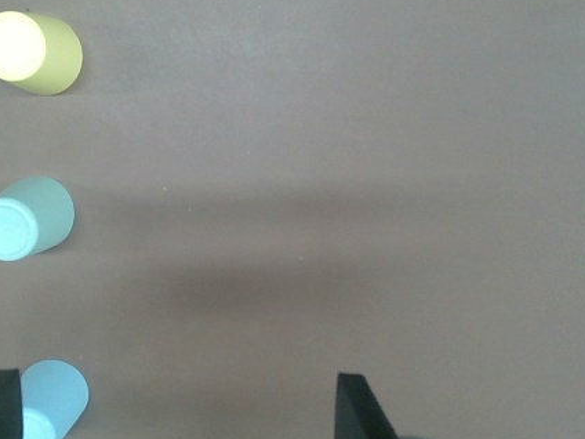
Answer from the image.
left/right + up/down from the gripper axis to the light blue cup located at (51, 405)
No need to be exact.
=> Go 6 in to the left and 7 in down.
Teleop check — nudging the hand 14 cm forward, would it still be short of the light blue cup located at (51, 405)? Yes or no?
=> Yes.
